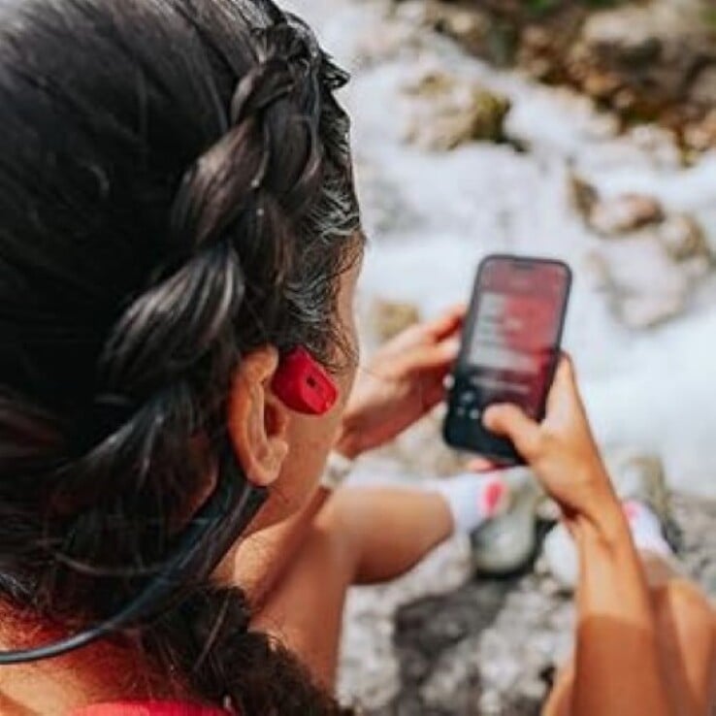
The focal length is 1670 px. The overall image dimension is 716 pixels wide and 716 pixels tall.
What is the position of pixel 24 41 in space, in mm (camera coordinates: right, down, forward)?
(-171, -163, 860)

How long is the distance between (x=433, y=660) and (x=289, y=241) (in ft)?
3.55

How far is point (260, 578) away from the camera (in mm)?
1562

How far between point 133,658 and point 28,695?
67 mm

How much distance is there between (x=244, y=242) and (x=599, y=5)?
9.59ft

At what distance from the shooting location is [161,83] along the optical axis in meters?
0.87

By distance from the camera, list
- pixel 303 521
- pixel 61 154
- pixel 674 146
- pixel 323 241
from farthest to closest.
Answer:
1. pixel 674 146
2. pixel 303 521
3. pixel 323 241
4. pixel 61 154

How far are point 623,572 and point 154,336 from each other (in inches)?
32.7

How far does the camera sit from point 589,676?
1.52 m

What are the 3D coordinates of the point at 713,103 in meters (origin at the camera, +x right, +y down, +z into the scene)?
(0.74, -0.53, 3.48)

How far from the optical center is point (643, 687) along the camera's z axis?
149cm

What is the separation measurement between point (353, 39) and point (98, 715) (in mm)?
2610

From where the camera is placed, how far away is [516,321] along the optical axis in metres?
1.75

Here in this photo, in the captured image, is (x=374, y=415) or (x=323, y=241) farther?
(x=374, y=415)

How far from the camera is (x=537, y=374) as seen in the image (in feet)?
5.57

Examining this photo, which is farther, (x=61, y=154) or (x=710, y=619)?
(x=710, y=619)

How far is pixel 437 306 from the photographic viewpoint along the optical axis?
2676 millimetres

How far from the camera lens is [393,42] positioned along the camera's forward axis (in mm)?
3434

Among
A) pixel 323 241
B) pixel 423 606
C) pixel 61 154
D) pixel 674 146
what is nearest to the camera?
pixel 61 154

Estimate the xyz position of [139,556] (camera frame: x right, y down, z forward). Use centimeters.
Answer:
(-12, 11, 94)

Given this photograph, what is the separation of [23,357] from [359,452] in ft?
3.16

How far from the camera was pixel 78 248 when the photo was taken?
2.82ft
